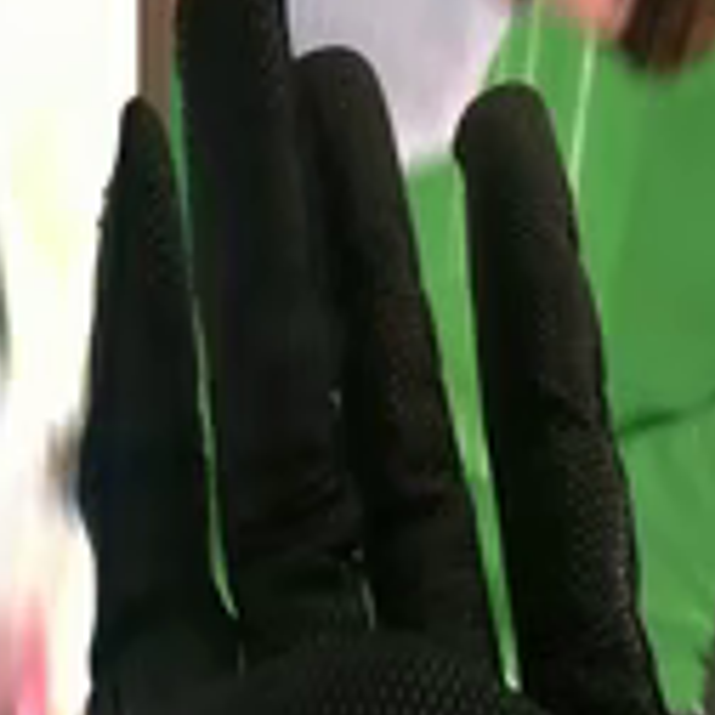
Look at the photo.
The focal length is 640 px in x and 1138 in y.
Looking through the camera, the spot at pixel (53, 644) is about 14 inches away.
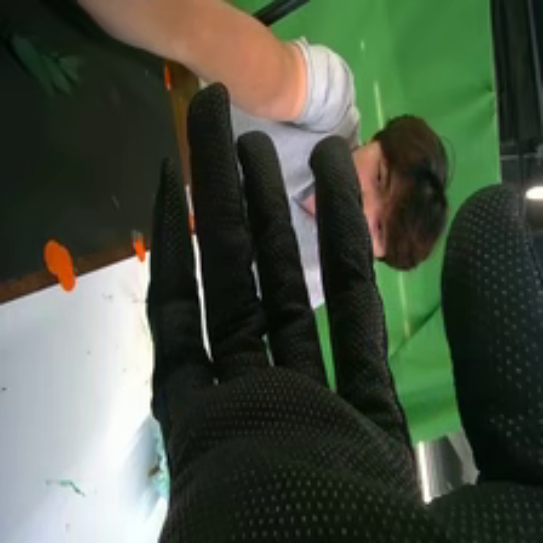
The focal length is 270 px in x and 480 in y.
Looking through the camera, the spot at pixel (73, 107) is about 8 inches away.
